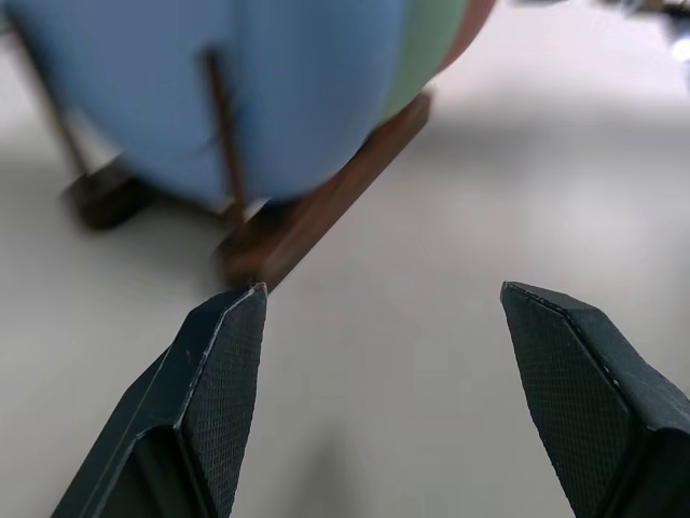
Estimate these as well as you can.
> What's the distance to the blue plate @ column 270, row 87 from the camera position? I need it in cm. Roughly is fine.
11
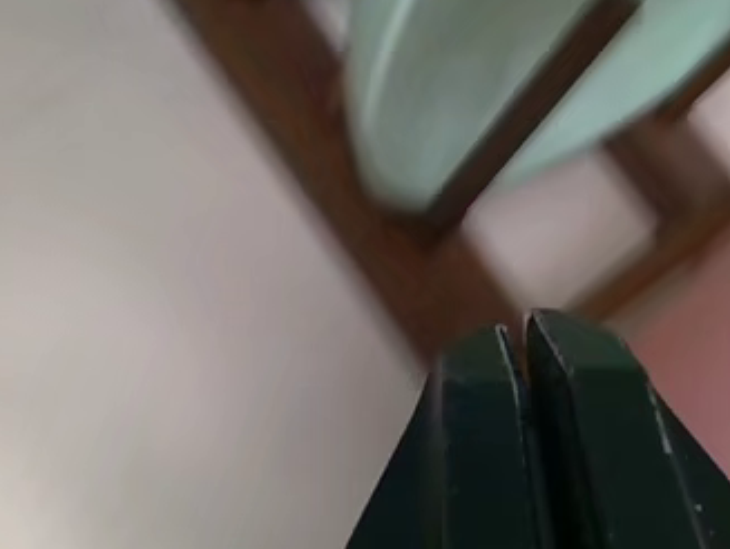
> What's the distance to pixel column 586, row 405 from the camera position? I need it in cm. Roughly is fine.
7
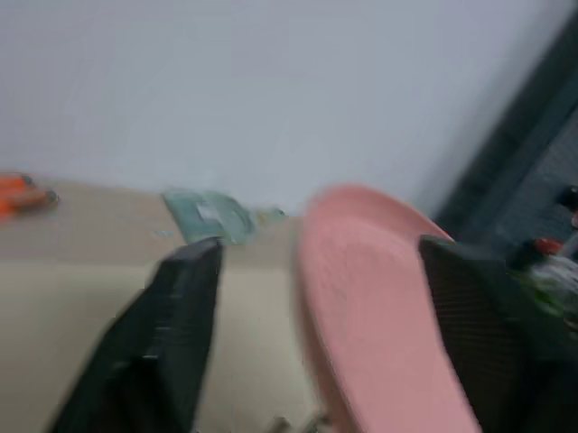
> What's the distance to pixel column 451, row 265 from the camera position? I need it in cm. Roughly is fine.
9
